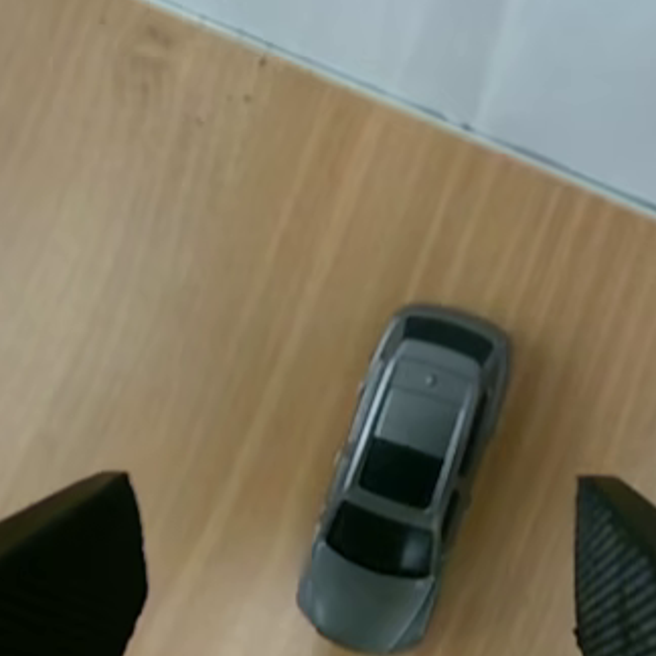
<question>In the real world, how wide is the small grey toy car near column 399, row 476? No need to be exact.</question>
<answer>1 inch</answer>
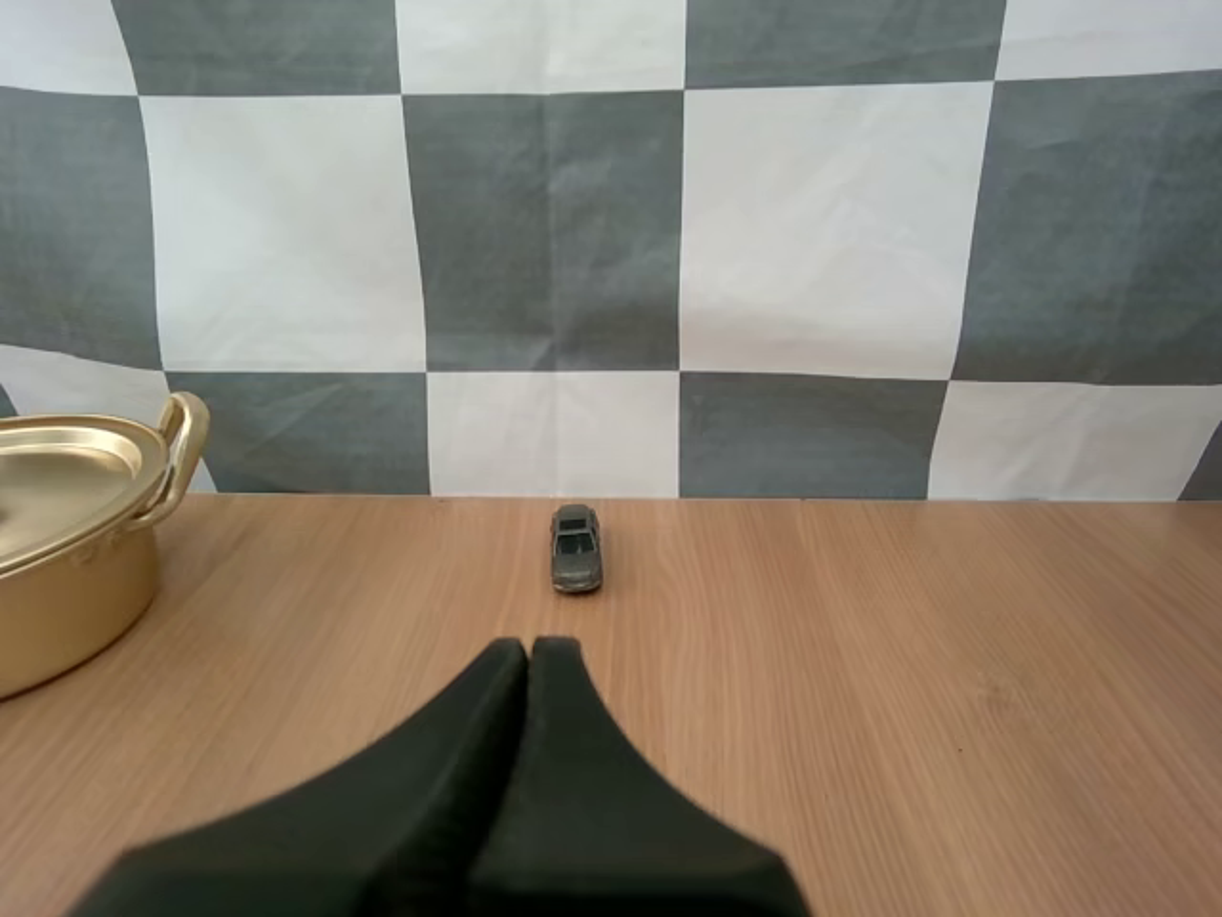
<question>In the real world, how wide is the car near column 575, row 551? No need to be exact.</question>
<answer>1 inch</answer>
